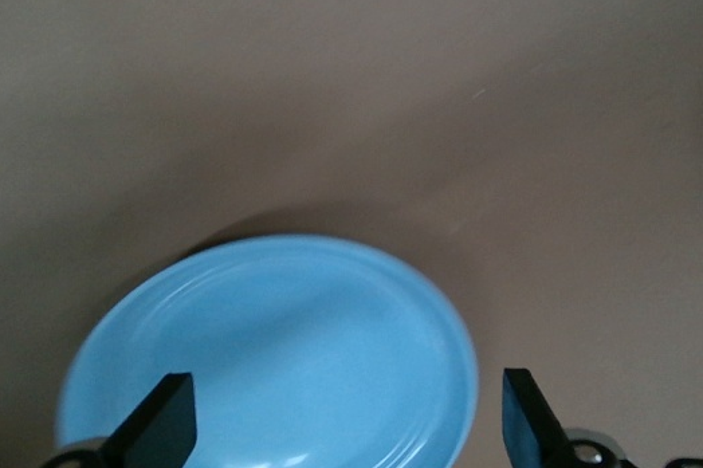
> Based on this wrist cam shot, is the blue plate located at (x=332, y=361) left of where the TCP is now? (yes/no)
yes
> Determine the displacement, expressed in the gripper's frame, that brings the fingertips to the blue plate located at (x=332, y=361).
left by 0.7 inches, down by 1.6 inches, forward by 4.2 inches
